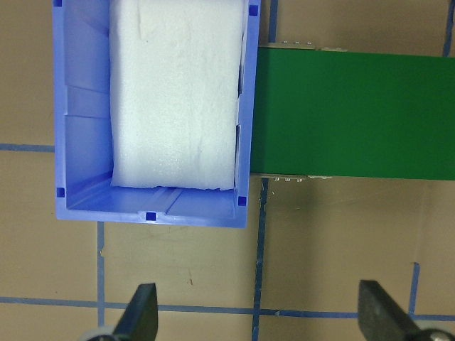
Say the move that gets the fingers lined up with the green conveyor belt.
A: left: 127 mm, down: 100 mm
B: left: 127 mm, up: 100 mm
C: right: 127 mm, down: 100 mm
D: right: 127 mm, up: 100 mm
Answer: D
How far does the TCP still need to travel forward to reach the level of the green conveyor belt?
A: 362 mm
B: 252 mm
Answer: B
